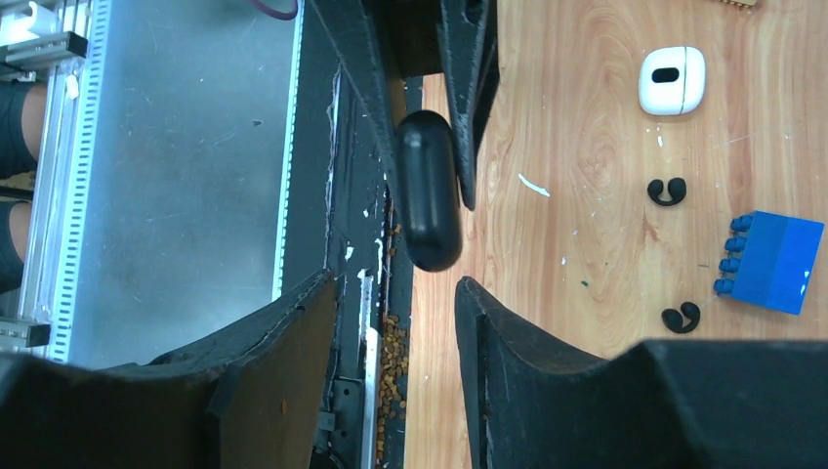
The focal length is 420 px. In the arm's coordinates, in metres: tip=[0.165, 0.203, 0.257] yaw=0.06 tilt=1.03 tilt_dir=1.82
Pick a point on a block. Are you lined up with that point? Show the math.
Block: at (771, 248)
Going straight down, the gripper lands at: (488, 284)
Gap right in the picture: about 0.199 m
Gap up in the picture: about 0.023 m
Picture right, in the arm's axes = (cos(yaw), sin(yaw)) = (cos(0.06), sin(0.06)) = (0.998, 0.060)
Picture up, in the arm's axes = (-sin(yaw), cos(yaw)) = (-0.060, 0.998)
Move = gap right * picture right + gap up * picture up = 0.199 * (0.998, 0.060) + 0.023 * (-0.060, 0.998) = (0.197, 0.035) m
Goal = tip + move = (0.165, 0.203) + (0.197, 0.035) = (0.362, 0.238) m
Length of the move = sqrt(0.197^2 + 0.035^2) = 0.200 m
Lined up (within 0.02 m)? 0.200 >= 0.02, so no
